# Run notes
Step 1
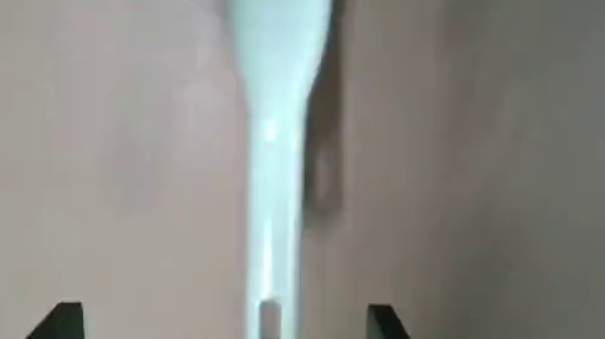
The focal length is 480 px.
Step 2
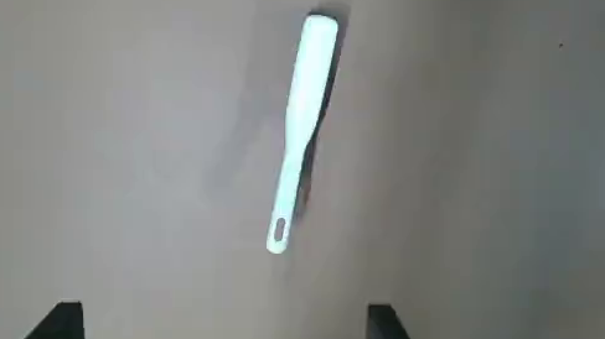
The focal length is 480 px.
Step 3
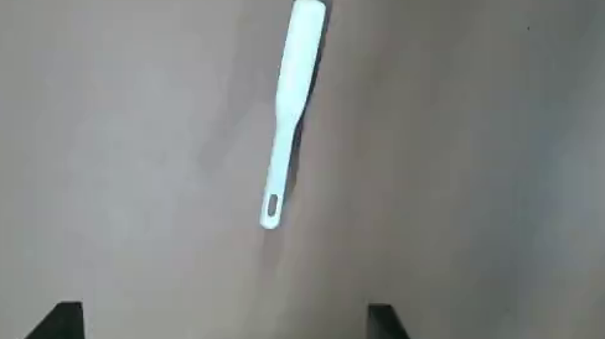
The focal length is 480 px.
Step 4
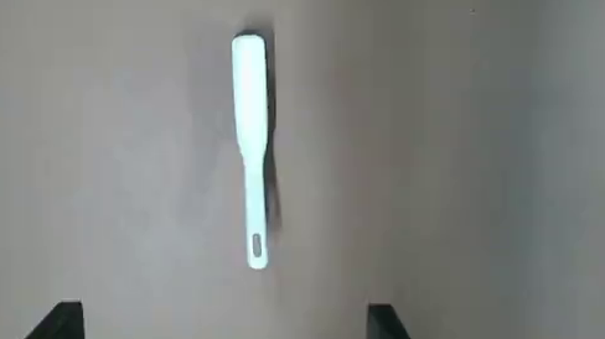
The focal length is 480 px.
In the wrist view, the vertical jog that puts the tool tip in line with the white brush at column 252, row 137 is 1.9 centimetres up.
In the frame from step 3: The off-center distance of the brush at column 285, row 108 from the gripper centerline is 3.9 centimetres right.
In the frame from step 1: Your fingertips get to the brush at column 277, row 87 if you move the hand 1.7 centimetres right, 7.3 centimetres up and 4.9 centimetres forward.
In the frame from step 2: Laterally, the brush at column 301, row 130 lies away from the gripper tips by 5.7 centimetres right.
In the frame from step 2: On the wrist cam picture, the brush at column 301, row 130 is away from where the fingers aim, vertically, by 2.9 centimetres up.
